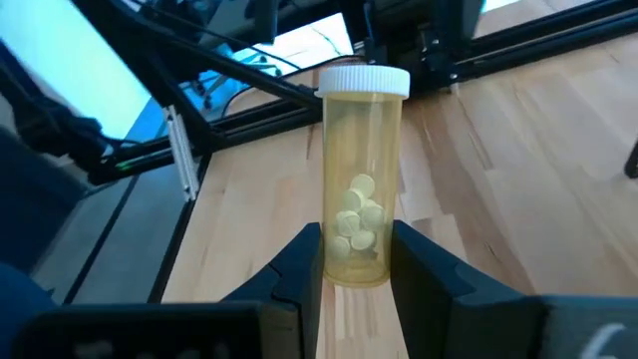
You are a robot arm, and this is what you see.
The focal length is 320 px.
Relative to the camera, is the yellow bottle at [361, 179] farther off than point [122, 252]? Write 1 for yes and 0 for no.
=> 0
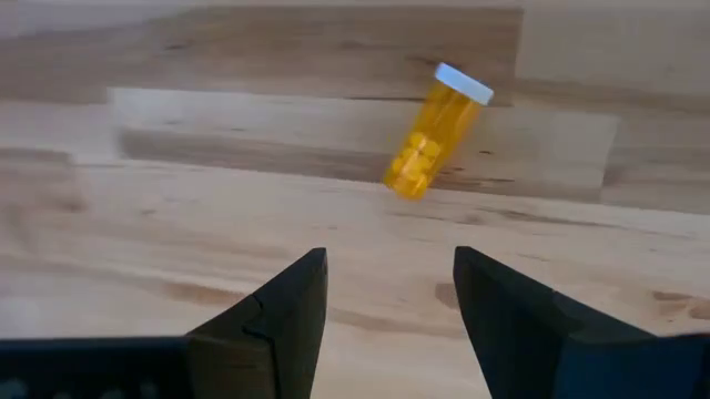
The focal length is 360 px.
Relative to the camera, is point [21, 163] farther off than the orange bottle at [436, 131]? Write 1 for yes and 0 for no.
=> 1
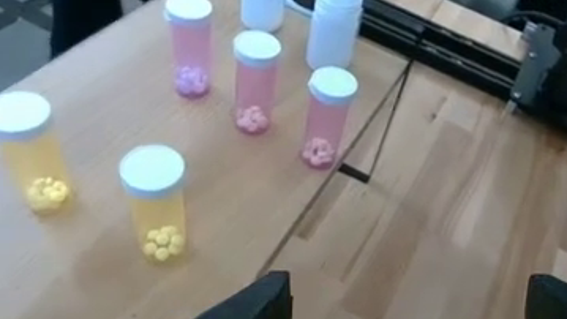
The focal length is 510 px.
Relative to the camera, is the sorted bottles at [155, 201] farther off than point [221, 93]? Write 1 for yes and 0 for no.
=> 0
